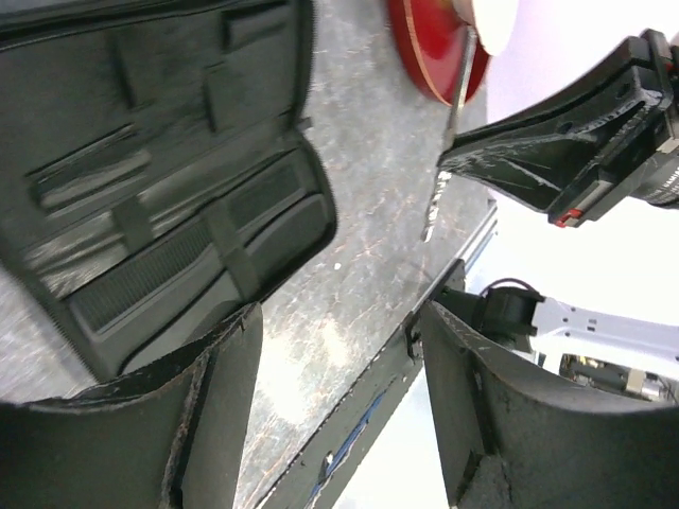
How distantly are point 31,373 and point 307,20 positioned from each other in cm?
26.1

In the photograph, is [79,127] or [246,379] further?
[79,127]

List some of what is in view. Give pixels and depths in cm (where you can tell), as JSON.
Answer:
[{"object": "scissors", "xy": [435, 207]}, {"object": "case", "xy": [160, 203], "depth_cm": 24.0}]

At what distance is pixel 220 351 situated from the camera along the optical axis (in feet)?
0.315

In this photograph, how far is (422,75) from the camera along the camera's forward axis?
451mm

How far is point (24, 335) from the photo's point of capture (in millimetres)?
203

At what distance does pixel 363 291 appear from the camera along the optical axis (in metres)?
0.465

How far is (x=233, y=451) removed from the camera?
104mm

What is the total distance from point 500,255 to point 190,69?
2.634 ft

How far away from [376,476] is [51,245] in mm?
506

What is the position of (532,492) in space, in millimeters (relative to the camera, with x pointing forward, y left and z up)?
(62, -28, -36)

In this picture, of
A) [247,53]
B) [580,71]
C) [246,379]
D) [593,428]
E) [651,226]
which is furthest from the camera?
[651,226]

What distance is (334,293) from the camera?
419 millimetres

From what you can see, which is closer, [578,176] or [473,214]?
[578,176]

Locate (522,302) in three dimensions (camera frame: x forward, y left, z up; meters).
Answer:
(0.549, -0.234, -0.062)

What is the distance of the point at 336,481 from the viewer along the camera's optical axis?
18.56 inches

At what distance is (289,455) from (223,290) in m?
0.204

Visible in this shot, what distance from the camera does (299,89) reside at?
0.993 feet
